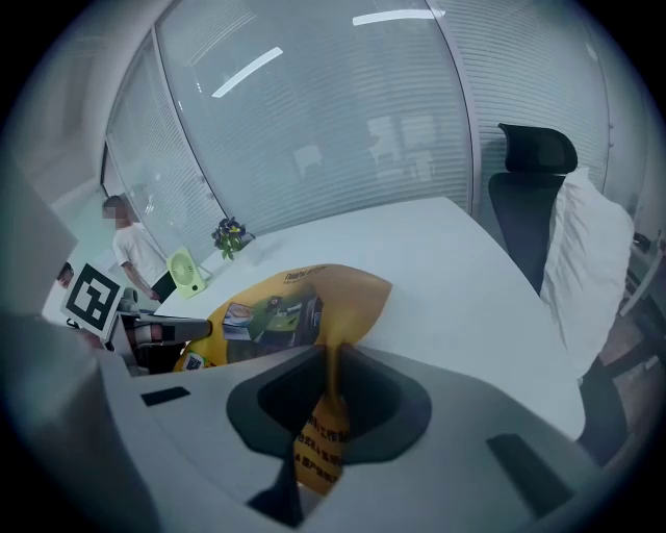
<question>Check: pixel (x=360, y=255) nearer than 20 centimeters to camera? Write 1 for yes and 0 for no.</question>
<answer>0</answer>
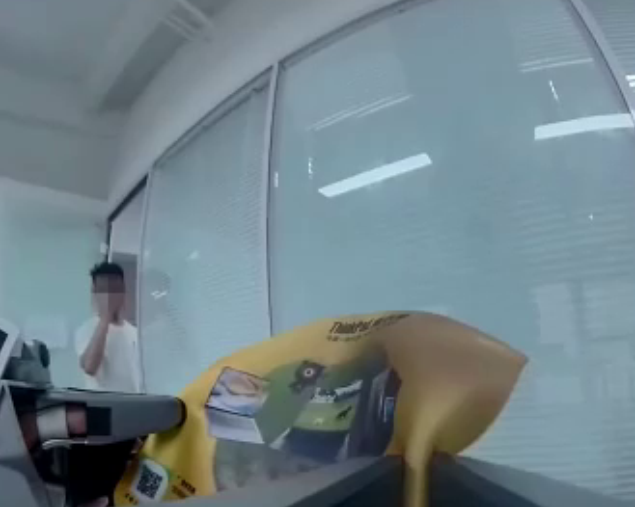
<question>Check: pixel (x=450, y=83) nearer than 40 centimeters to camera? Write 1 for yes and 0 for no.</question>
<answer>0</answer>
